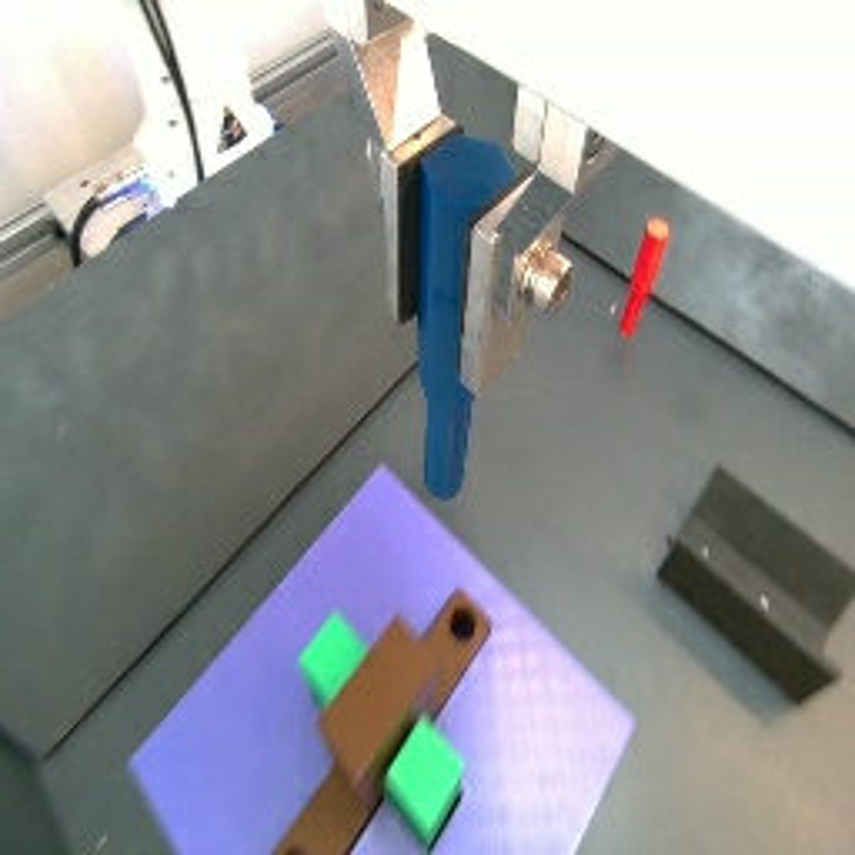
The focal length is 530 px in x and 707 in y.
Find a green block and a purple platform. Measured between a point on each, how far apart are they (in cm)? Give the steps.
Green block: at (425, 776), depth ≈ 27.3 cm
Purple platform: at (542, 739), depth ≈ 33.2 cm
Difference across the image ≈ 7.6 cm
Depth difference = 33.2 - 27.3 = 5.9 cm
Distance = √(difference across the image² + depth difference²) = √(7.6² + 5.9²) = 9.6 cm
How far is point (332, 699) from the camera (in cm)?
26.7
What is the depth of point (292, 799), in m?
0.317
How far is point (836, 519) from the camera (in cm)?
46.5
